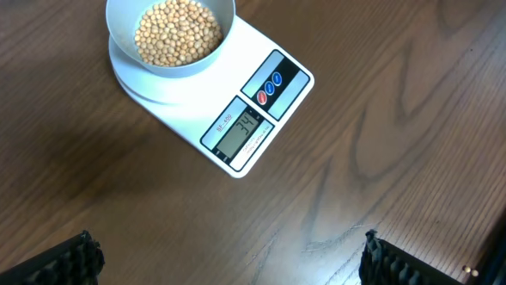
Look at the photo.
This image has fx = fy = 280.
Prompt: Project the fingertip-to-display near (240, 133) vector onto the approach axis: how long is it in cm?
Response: 21.6 centimeters

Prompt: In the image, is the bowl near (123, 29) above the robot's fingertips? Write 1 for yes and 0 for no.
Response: 1

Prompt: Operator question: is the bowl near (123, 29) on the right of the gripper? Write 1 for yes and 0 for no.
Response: 0

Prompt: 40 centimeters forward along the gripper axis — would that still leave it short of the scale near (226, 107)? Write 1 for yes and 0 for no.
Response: 0

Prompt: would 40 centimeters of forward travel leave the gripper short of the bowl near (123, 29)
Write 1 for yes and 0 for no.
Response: 0

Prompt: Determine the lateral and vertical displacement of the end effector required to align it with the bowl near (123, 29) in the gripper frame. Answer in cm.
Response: 10.9 centimeters to the left, then 6.3 centimeters up

